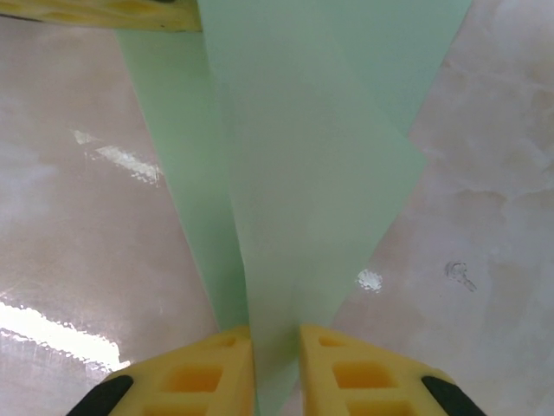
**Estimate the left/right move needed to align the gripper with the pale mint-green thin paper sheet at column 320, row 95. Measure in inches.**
Right 0.5 in.

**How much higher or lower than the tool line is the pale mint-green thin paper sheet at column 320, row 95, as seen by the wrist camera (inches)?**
Up 2.4 in.

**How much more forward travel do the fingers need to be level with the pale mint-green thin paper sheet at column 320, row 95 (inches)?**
1.4 in.

